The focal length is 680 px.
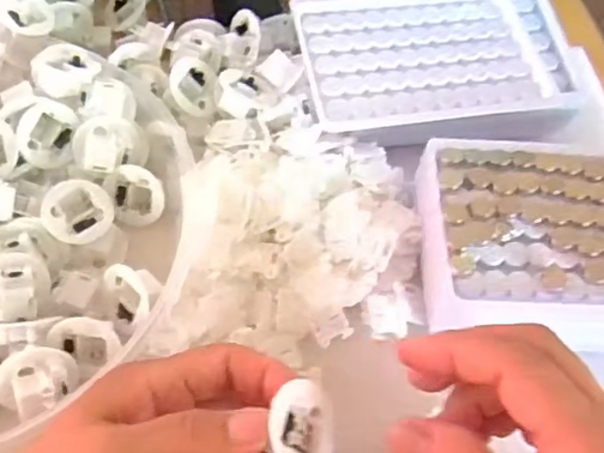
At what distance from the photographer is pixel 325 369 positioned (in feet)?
1.064

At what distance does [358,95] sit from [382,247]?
85mm

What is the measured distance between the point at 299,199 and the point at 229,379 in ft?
0.358

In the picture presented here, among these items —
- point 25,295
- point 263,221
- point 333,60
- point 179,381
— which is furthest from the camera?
point 333,60

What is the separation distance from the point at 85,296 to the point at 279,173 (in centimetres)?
11.1

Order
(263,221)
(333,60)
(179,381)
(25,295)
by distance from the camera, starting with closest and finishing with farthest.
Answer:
(179,381), (25,295), (263,221), (333,60)

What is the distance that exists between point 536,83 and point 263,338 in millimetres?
203

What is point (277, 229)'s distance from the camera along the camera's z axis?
0.336m

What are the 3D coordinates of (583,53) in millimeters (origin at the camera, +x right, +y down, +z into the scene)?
(181, -112, 452)

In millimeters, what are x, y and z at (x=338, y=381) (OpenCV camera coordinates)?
(17, 73, 323)

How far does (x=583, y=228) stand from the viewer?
1.070 ft

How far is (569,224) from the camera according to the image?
32.6 centimetres

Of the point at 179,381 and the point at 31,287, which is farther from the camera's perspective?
the point at 31,287

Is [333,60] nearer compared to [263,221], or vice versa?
[263,221]

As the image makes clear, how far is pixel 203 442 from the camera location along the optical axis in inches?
9.07

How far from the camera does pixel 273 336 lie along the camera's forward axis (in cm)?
32.2

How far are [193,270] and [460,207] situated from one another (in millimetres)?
130

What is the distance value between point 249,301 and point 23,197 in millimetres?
122

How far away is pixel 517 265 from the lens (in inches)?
12.53

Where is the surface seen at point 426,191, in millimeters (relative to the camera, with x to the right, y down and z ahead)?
(61, -18, 342)

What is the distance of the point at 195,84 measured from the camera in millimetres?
377

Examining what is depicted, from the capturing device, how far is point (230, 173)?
1.090 feet

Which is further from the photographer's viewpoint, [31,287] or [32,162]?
[32,162]
